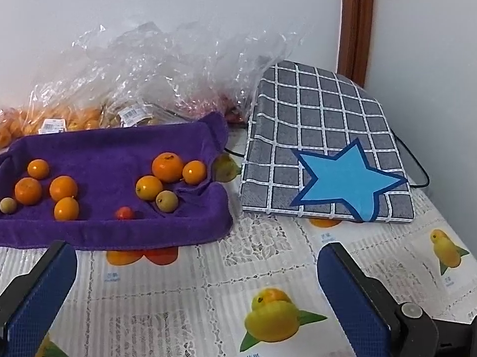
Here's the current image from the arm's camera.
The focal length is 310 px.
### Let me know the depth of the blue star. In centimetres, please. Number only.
38.0

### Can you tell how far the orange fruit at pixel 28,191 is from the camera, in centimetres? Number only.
38.4

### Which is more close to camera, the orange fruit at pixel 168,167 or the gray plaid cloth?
orange fruit

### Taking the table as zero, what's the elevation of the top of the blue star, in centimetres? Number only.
3.0

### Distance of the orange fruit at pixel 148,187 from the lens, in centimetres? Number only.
38.2

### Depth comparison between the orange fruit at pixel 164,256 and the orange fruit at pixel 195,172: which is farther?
orange fruit at pixel 195,172

